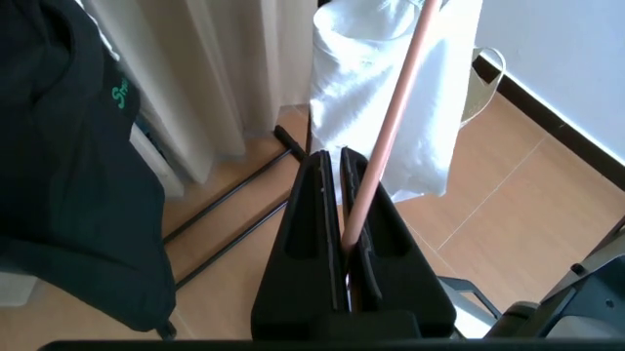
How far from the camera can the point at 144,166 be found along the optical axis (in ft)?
1.78

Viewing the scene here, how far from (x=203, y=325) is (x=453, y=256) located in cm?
92.7

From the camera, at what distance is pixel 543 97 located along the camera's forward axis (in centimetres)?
138.3

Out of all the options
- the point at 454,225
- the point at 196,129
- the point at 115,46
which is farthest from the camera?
the point at 454,225

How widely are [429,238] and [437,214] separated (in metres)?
0.11

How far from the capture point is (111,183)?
45.7 cm

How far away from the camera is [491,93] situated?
1040 mm

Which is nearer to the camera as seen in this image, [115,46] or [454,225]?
[115,46]

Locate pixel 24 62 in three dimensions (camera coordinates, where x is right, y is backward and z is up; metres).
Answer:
(-0.215, -0.241, 0.085)

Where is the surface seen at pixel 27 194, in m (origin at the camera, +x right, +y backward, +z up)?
(-0.224, -0.253, -0.016)

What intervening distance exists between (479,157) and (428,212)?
1.203ft

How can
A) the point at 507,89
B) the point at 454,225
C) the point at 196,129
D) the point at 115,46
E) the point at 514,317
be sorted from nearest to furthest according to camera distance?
the point at 514,317, the point at 115,46, the point at 196,129, the point at 454,225, the point at 507,89

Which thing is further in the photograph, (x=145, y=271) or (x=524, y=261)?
(x=524, y=261)

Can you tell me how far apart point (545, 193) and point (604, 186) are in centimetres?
27.4

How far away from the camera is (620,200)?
52.12 inches

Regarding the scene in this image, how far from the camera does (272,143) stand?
1.35 meters

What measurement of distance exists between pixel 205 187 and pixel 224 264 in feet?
1.02

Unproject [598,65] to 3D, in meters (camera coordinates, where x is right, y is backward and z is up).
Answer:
(1.066, -1.168, 0.403)

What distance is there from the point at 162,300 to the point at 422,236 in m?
1.01

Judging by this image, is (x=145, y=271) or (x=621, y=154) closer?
(x=145, y=271)

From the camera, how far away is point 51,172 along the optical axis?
272mm

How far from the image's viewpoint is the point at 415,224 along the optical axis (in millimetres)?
1238

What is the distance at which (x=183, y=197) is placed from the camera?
123.2 cm
